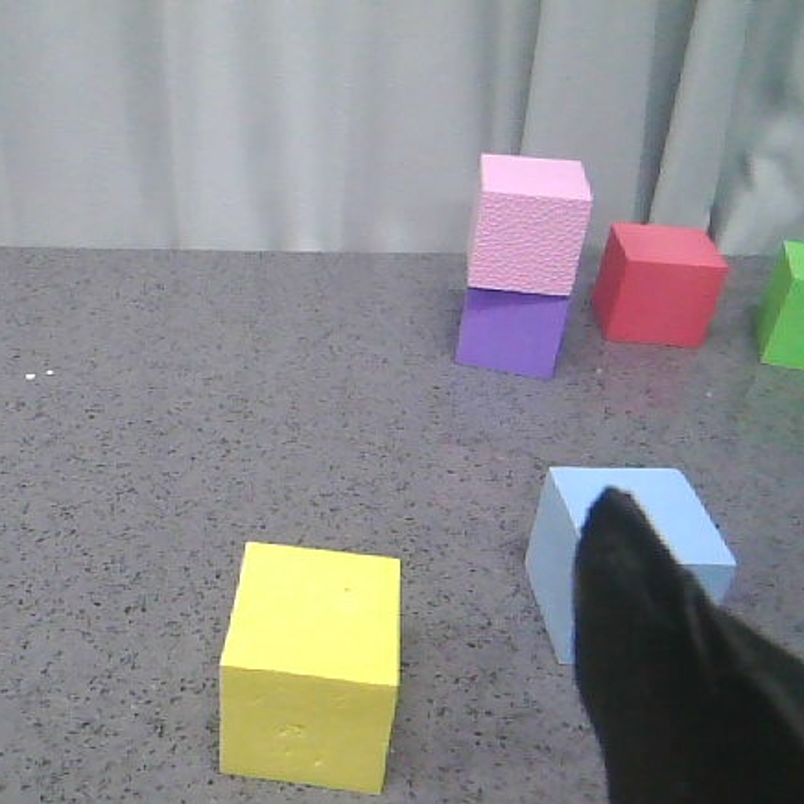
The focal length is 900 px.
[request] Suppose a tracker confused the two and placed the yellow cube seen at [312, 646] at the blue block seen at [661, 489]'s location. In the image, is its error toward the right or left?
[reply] right
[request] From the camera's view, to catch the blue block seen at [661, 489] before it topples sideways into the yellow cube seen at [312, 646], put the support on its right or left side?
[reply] left
